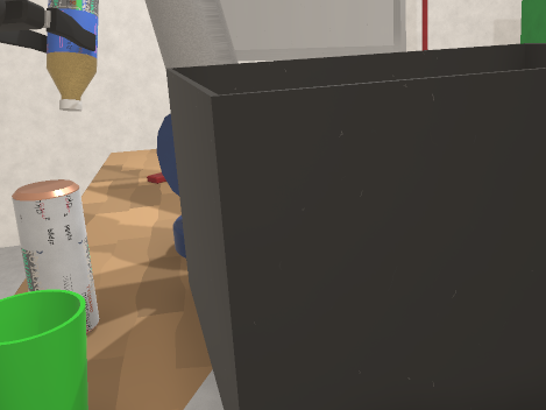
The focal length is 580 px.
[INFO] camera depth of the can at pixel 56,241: 19.3 inches
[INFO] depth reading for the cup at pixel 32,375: 13.3 inches
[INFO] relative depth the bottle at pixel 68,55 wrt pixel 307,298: 19.3 inches
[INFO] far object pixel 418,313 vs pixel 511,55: pixel 511,55
